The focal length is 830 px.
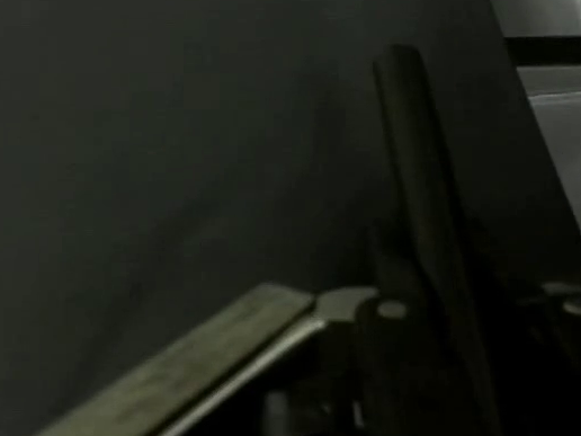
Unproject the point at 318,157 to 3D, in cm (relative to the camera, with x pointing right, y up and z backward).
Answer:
(0.7, 1.6, -21.0)

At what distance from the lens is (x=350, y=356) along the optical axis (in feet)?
0.394

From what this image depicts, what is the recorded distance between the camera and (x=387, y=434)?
0.097 m

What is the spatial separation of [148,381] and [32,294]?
95 millimetres

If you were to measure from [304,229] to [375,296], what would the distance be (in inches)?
2.37

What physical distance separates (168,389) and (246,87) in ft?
0.445

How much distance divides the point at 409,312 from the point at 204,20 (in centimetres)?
15.2

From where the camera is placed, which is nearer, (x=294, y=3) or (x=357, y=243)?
(x=357, y=243)

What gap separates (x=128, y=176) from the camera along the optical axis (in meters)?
0.214

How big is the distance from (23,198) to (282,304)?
0.112 meters

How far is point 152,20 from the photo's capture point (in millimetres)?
253

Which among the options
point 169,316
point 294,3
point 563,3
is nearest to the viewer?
point 169,316

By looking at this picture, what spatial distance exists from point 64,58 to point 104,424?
16.9 centimetres

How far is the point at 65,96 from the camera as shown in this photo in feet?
0.777

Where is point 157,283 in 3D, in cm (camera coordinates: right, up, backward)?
(-3.1, -1.5, -19.2)

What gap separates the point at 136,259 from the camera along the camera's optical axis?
0.197m

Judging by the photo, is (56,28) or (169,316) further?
(56,28)

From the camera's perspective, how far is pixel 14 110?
9.26 inches

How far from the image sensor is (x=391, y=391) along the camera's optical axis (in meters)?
0.103

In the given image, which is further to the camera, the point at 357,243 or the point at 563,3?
the point at 563,3

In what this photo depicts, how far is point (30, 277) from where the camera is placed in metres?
0.198

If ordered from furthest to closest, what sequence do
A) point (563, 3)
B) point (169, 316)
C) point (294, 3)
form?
point (563, 3)
point (294, 3)
point (169, 316)

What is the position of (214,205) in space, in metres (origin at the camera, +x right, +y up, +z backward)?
(-0.019, 0.003, -0.205)
